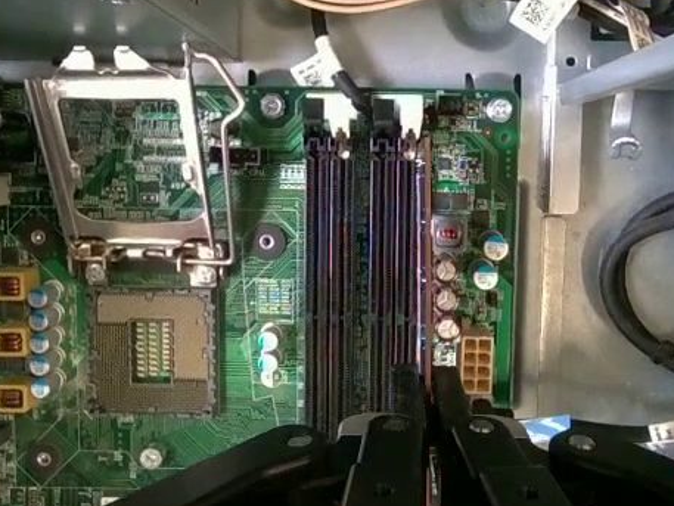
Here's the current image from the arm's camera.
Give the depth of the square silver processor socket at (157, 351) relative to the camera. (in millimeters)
Approximately 190 millimeters.
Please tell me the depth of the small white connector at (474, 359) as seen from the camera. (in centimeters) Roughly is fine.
About 18 centimeters from the camera.
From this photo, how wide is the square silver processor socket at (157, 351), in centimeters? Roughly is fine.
Approximately 4 centimeters.
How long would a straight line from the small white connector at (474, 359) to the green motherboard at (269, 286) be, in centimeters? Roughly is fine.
I'd say 7 centimeters.
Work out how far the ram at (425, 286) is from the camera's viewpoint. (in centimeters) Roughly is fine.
The ram at (425, 286) sits about 18 centimeters away.
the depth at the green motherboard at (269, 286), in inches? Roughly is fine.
Somewhere near 7 inches.
